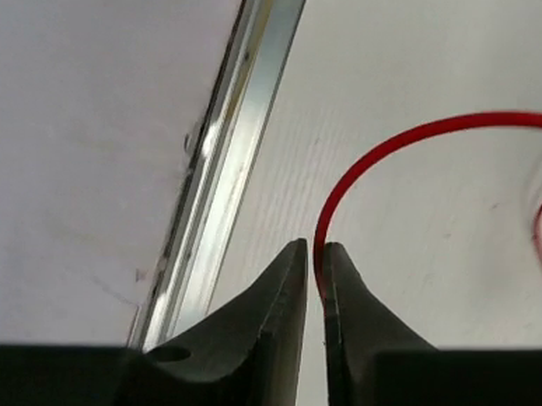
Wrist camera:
Looking through the camera, pixel x=419, y=132 is about 32.0 centimetres away.
The depth of pixel x=186, y=49 is 36.2 centimetres.
Measured from the camera, the closer of pixel x=388, y=388 and pixel x=376, y=179 is pixel x=388, y=388.
Pixel x=125, y=56 has a depth from the camera of 37.6 centimetres.
Of pixel x=168, y=186 and pixel x=373, y=324, the more distant from the viewpoint is pixel x=168, y=186.
The distance of pixel x=373, y=324 from pixel x=168, y=186 is about 29.2 centimetres.
